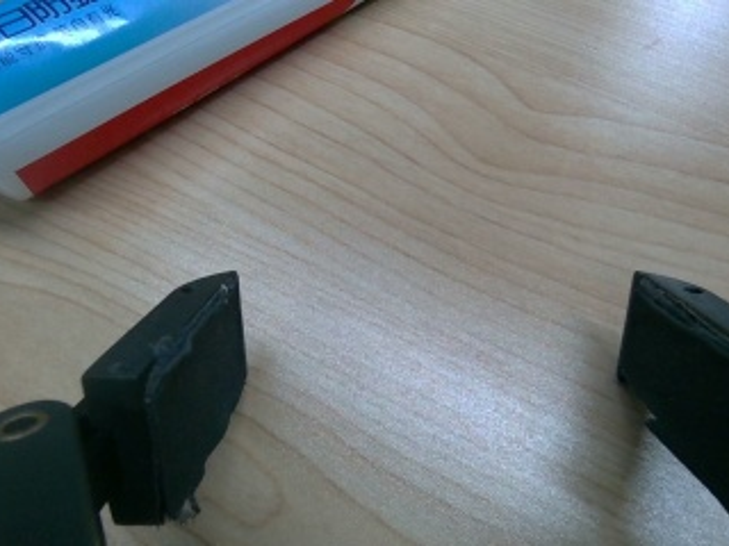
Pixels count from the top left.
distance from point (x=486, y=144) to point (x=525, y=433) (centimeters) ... 7.6
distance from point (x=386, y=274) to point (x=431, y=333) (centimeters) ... 1.8
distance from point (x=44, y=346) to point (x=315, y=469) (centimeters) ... 6.6
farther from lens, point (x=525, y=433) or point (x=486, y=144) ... point (x=486, y=144)
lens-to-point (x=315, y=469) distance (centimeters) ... 9.6
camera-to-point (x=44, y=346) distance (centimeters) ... 11.1
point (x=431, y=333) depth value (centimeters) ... 10.8
